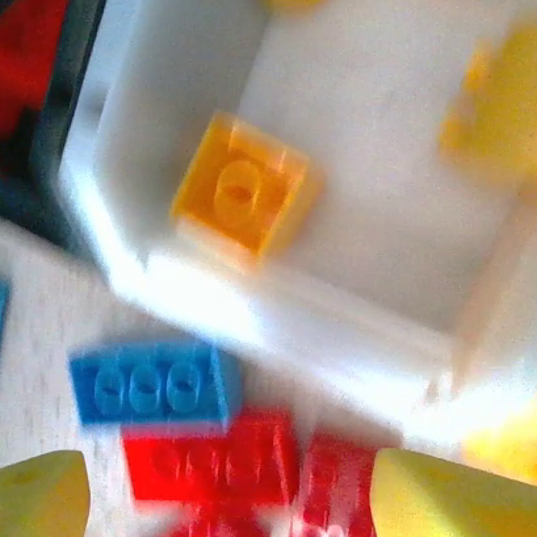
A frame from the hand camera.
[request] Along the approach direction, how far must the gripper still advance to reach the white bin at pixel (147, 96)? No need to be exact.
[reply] 3 in
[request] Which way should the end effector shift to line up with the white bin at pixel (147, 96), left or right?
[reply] left
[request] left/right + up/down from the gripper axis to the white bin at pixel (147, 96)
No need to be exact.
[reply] left: 1 in and up: 2 in
